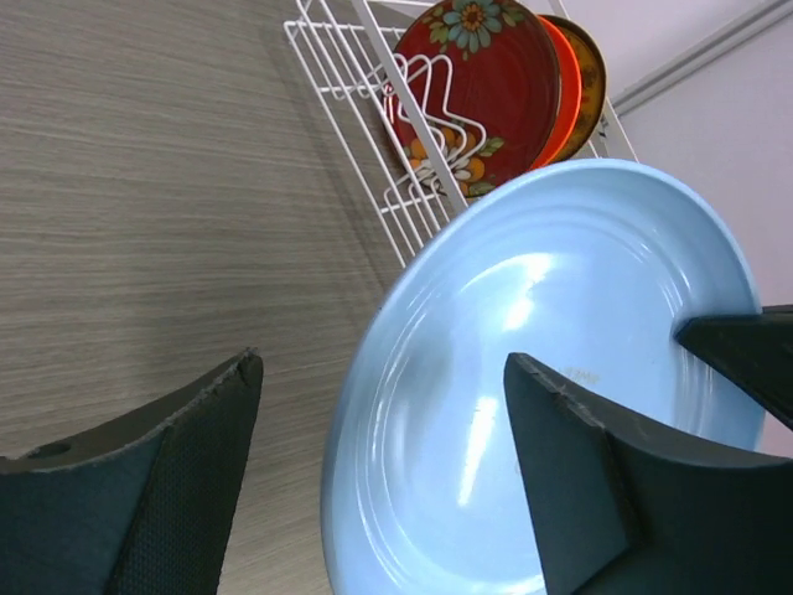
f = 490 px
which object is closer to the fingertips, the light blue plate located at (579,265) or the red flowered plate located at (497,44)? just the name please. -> The light blue plate.
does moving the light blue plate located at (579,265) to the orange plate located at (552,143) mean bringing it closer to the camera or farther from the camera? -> Farther.
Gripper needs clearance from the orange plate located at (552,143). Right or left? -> Left.
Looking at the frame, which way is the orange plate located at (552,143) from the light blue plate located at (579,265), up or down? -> Up.
